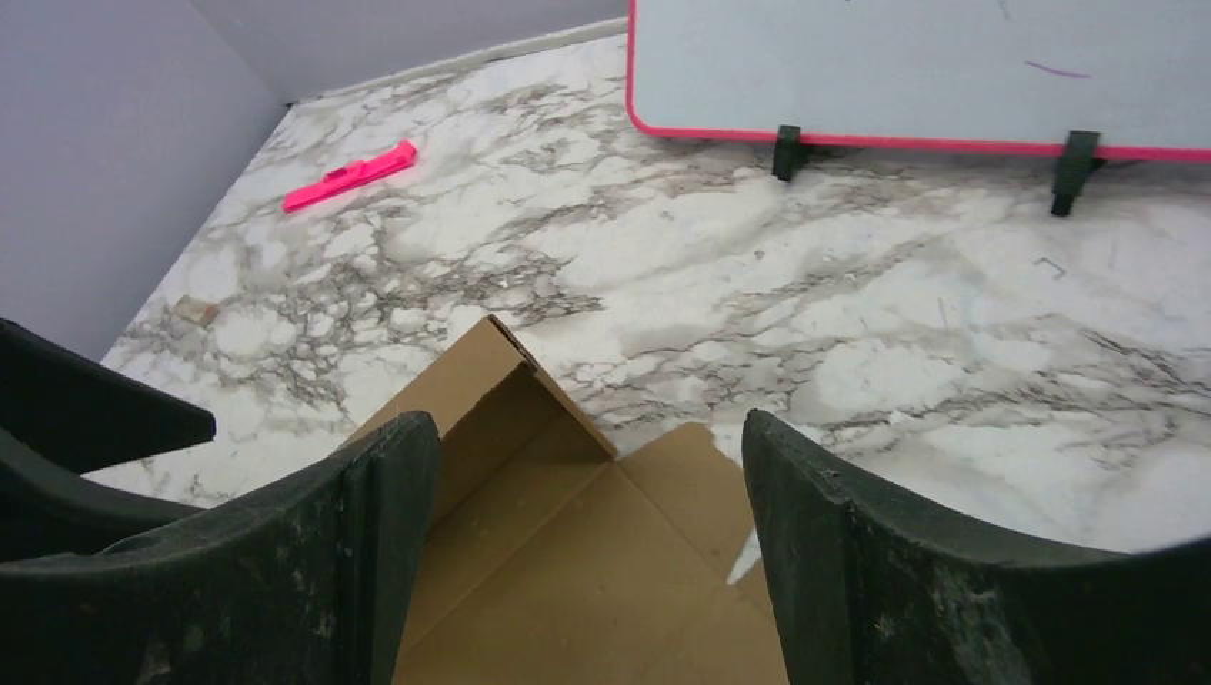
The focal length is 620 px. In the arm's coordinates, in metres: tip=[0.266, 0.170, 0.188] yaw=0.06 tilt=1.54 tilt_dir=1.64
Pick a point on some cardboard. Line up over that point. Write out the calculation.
Cardboard: at (573, 591)
Spot straight below the gripper: (743, 608)
Gap right in the image ≈ -0.084 m
Gap up in the image ≈ 0.017 m
Image right, in the arm's axes = (cos(yaw), sin(yaw)) = (cos(0.06), sin(0.06)) = (0.998, 0.060)
Image up, in the arm's axes = (-sin(yaw), cos(yaw)) = (-0.060, 0.998)
Move = gap right * image right + gap up * image up = -0.084 * (0.998, 0.060) + 0.017 * (-0.060, 0.998) = (-0.085, 0.012) m
Target = tip + move = (0.266, 0.170) + (-0.085, 0.012) = (0.181, 0.182) m
Length of the move = sqrt((-0.085)^2 + 0.012^2) = 0.086 m
Lined up already (within 0.02 m)? 0.086 >= 0.02, so no
